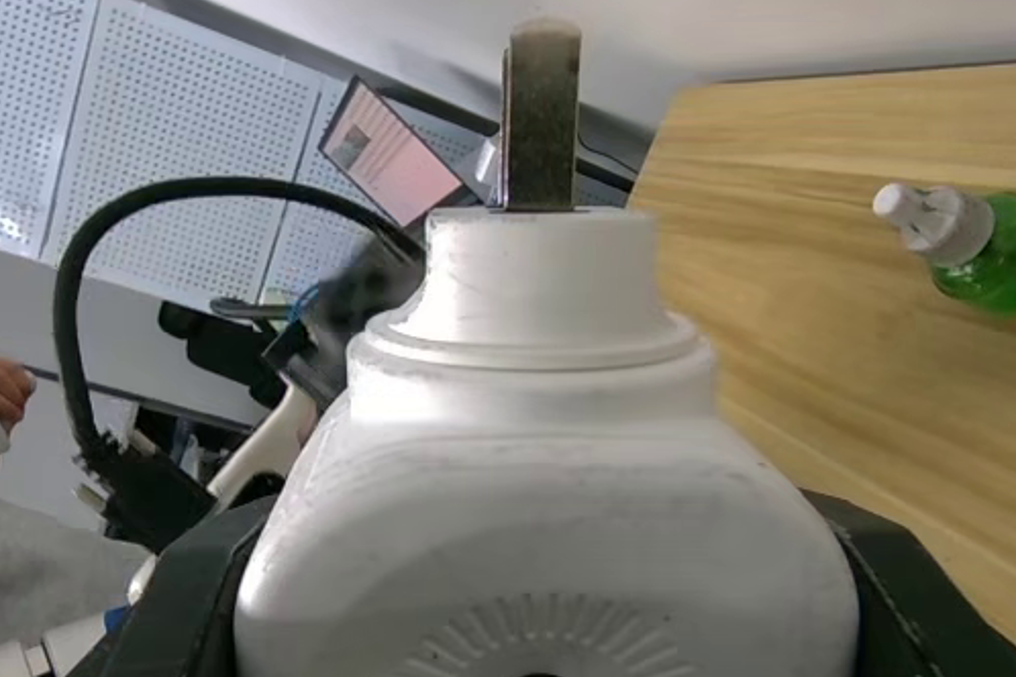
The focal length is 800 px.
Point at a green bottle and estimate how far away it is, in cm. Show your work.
Pixel: (1000, 251)
Edges: (970, 303), (980, 198)
Span in the image = sqrt((980 - 970)**2 + (303 - 198)**2) = 105 px
Physical span ~ 4.3 cm
Distance = focal length * physical span / span in the image = 800 * 4.3 / 105 = 32.8 cm
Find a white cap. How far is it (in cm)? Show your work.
Pixel: (945, 225)
Edges: (876, 200), (987, 242)
Span in the image = sqrt((987 - 876)**2 + (242 - 200)**2) = 119 px
Physical span ~ 4.4 cm
Distance = focal length * physical span / span in the image = 800 * 4.4 / 119 = 29.6 cm
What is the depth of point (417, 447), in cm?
6.7
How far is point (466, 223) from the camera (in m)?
0.07
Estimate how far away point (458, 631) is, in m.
0.07
